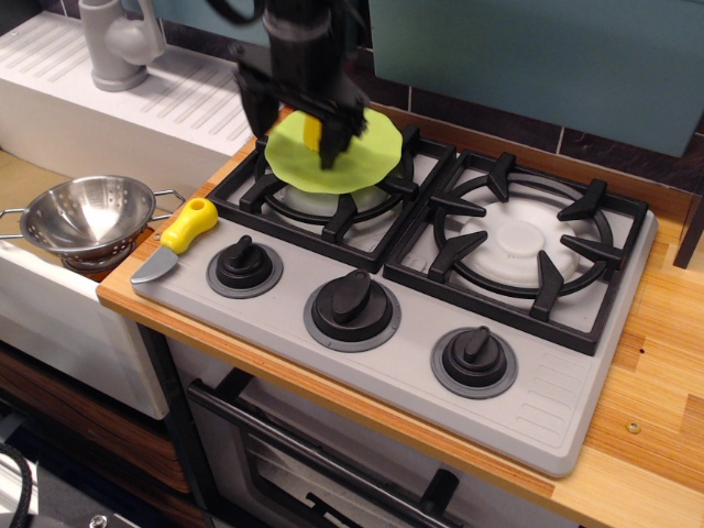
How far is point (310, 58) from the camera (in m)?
0.404
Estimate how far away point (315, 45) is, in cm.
39.1
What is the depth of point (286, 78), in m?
0.429
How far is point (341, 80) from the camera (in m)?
0.439
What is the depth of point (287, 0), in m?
0.372
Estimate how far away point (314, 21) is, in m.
0.379
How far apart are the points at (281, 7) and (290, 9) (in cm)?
0.6
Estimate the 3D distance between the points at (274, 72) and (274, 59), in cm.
1.1
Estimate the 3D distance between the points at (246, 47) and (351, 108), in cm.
8.4
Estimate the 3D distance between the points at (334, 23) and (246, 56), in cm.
6.7
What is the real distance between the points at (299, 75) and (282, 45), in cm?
3.1
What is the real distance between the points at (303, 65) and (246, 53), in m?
0.055
